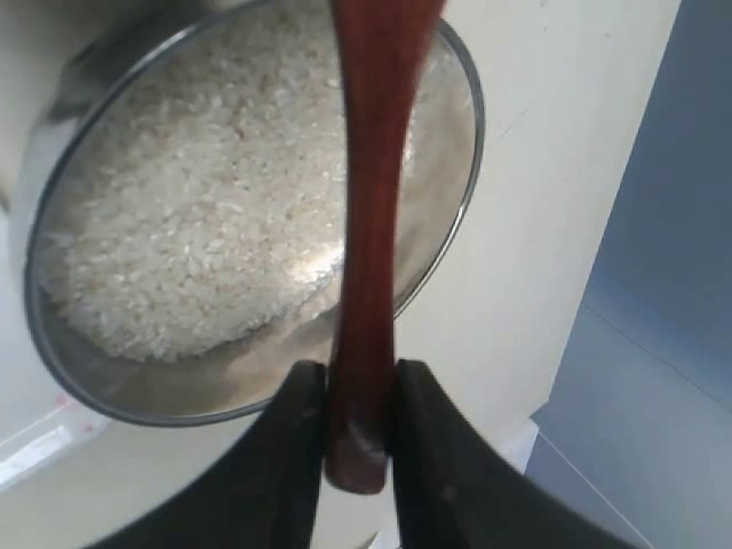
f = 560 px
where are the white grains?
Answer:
The white grains are in the bowl.
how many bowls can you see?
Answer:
just one
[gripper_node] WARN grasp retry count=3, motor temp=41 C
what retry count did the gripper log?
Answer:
The log shows a grasp retry count of 3.
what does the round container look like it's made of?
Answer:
It looks like shiny metal, probably steel.
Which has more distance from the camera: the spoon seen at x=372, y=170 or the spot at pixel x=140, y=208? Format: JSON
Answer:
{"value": "spot at pixel x=140, y=208"}
